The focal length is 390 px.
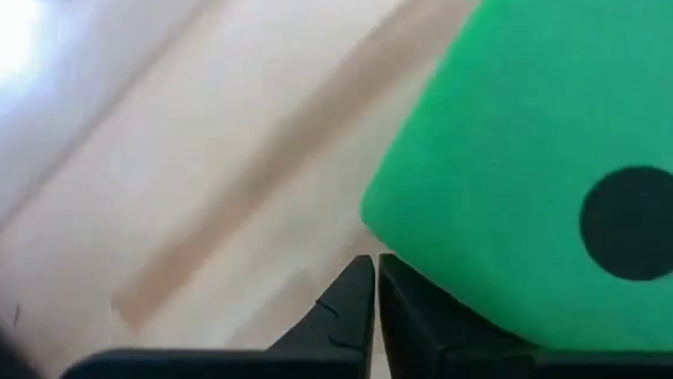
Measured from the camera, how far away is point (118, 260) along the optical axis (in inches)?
6.15

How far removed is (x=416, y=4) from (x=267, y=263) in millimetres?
108

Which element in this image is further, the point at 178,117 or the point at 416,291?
the point at 178,117

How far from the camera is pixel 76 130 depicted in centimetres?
15.8

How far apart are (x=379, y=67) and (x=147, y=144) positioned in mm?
95

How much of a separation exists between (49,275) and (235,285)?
8.3 cm

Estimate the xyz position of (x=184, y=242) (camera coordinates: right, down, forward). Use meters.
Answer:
(-0.060, 0.021, 0.152)

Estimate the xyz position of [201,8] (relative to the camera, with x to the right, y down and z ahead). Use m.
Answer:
(-0.052, -0.069, 0.148)

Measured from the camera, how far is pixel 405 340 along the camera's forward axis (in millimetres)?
77

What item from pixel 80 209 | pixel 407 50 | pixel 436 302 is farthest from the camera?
pixel 80 209

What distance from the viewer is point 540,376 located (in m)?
0.035

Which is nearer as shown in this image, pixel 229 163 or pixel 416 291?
pixel 416 291

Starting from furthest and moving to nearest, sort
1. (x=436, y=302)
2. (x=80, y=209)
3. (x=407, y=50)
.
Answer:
(x=80, y=209), (x=407, y=50), (x=436, y=302)

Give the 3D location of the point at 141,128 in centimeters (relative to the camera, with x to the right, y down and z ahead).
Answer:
(-7.7, -2.4, 15.3)

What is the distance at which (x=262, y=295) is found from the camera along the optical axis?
0.147 meters

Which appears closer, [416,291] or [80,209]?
[416,291]

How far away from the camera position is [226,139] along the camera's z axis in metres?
0.148

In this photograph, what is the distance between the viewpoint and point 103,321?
0.518ft

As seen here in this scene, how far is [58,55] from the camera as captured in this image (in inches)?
6.22

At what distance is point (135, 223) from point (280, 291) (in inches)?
2.56

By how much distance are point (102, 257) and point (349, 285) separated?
0.125m

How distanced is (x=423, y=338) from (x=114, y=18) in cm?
16.4

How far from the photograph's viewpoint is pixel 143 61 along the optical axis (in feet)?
0.500
